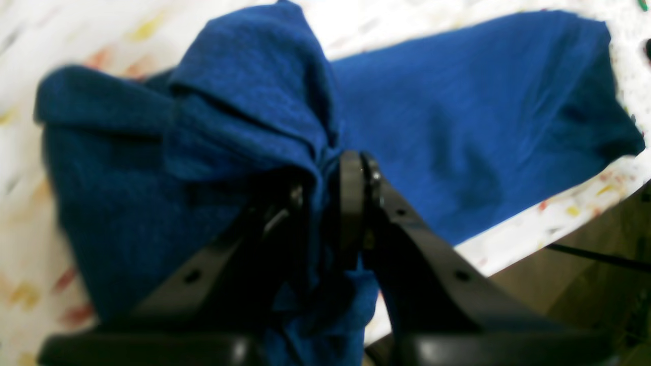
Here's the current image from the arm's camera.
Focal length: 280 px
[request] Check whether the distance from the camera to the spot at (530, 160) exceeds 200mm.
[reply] Yes.
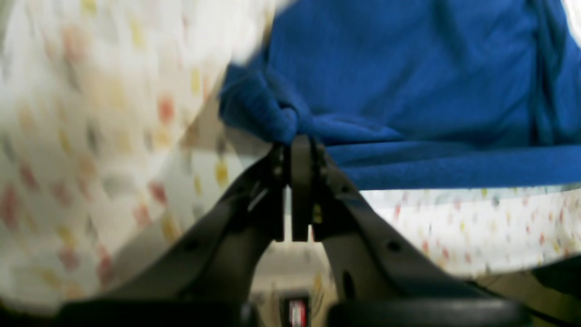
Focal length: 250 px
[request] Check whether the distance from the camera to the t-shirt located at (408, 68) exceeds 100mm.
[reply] Yes.
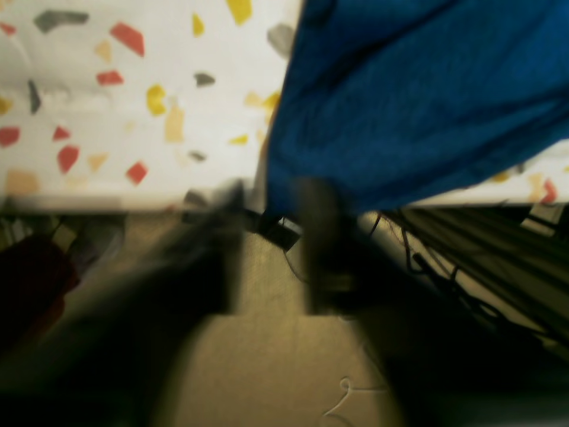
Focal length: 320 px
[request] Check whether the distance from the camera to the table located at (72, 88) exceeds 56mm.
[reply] Yes.
